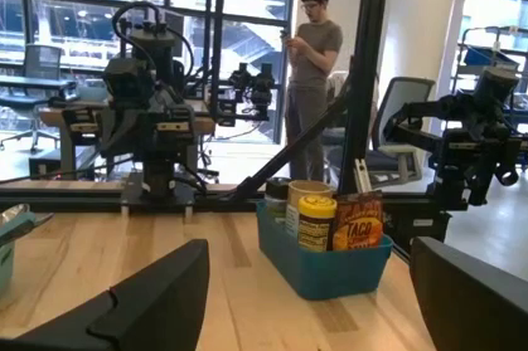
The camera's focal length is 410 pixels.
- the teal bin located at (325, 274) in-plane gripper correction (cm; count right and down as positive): (+4, +20)
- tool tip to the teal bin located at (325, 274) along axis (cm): 31
